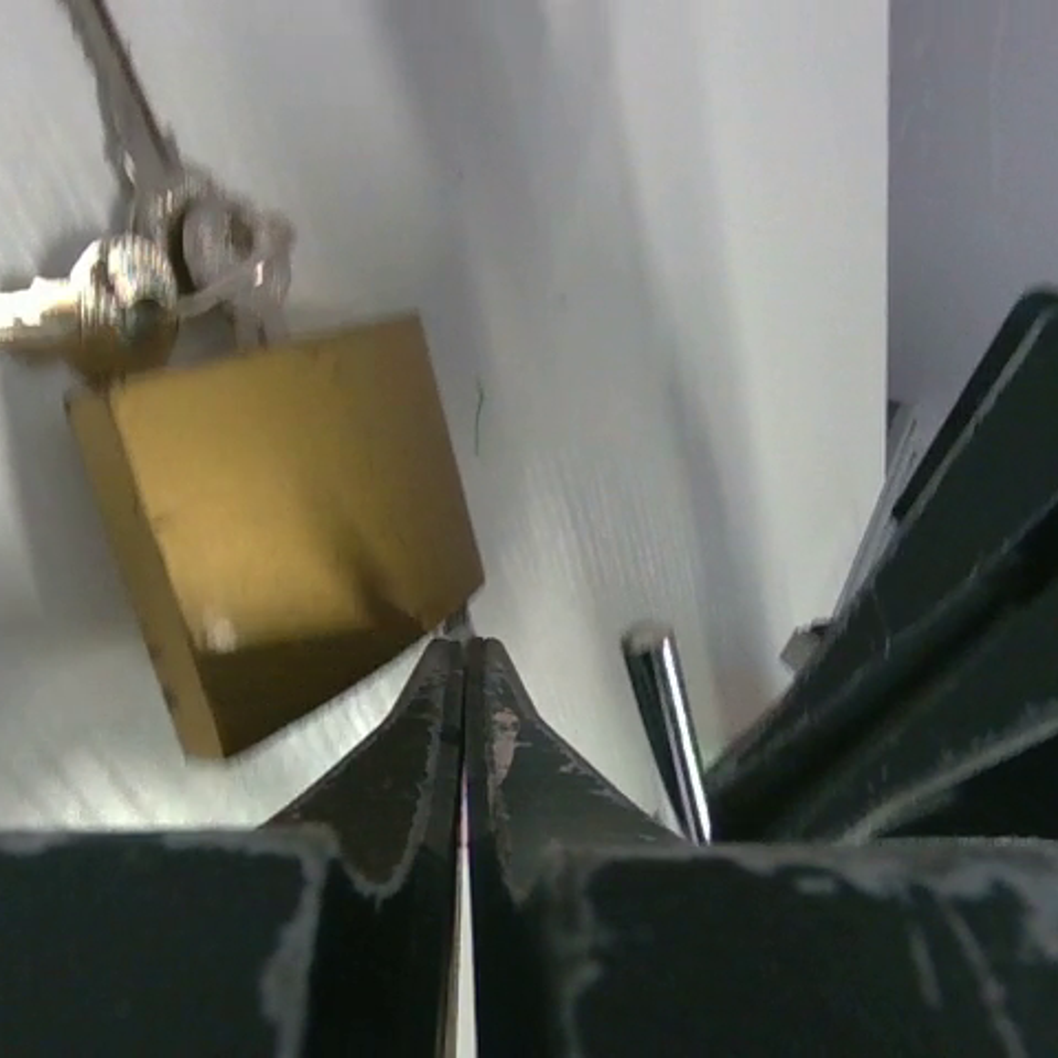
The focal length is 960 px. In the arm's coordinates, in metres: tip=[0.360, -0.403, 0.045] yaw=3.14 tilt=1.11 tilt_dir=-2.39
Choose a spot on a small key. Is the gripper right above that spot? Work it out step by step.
Small key: at (95, 320)
Going straight down, the gripper lands at: (464, 651)
Error right in the image ≈ -0.040 m
Error up in the image ≈ 0.051 m
Image right, in the arm's axes = (cos(yaw), sin(yaw)) = (cos(3.14), sin(3.14)) = (-1.000, 0.002)
Image up, in the arm's axes = (-sin(yaw), cos(yaw)) = (-0.002, -1.000)
Move = error right × image right + error up × image up = -0.040 × (-1.000, 0.002) + 0.051 × (-0.002, -1.000) = (0.040, -0.051) m
Target = tip + move = (0.360, -0.403) + (0.040, -0.051) = (0.400, -0.454) m
Distance to move = √(0.040² + (-0.051)²) = 0.065 m
Lined up (within 0.02 m)? 0.065 ≥ 0.02, so no
